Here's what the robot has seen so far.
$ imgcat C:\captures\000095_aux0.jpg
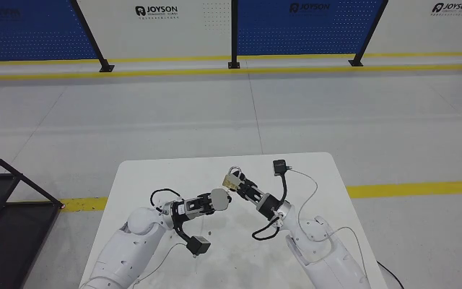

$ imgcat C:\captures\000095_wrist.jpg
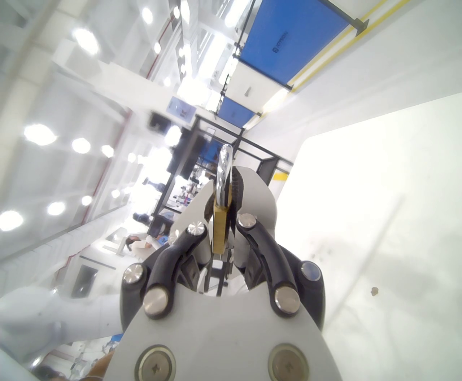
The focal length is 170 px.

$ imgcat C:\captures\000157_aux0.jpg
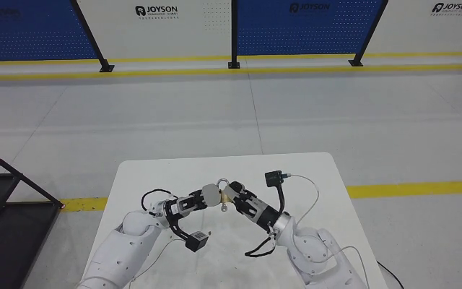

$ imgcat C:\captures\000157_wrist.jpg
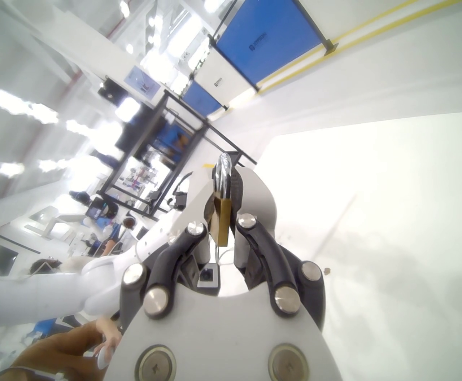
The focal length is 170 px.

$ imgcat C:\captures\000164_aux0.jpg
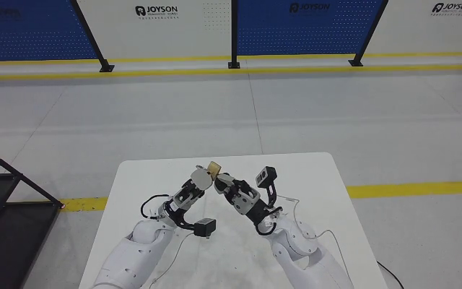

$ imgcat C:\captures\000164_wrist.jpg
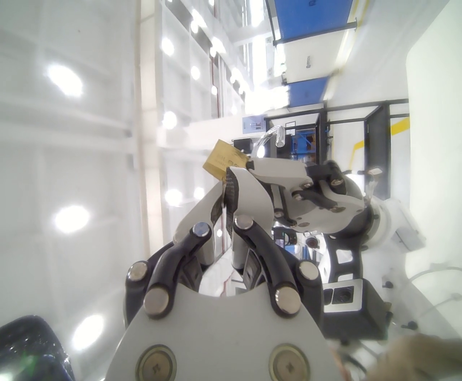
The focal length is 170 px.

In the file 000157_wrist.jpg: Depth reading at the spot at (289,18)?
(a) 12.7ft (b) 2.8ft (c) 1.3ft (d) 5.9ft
d

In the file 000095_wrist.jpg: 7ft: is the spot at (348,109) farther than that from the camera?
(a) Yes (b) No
b

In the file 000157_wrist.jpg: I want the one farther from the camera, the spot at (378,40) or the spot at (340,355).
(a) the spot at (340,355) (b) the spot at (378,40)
b

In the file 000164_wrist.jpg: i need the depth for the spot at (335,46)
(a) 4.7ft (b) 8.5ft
b

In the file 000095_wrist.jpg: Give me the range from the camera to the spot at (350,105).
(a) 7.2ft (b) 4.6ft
b

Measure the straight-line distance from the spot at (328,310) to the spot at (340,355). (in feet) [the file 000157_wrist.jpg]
0.2ft

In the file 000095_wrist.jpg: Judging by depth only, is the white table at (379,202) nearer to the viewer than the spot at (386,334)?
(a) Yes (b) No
b

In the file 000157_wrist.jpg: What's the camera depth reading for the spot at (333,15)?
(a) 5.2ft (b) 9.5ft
a

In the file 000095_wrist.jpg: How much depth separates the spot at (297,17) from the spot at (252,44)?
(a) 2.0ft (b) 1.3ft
a

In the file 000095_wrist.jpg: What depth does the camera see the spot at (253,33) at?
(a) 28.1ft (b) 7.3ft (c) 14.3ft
b

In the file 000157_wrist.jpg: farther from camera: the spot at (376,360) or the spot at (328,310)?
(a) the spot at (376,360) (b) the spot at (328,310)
b

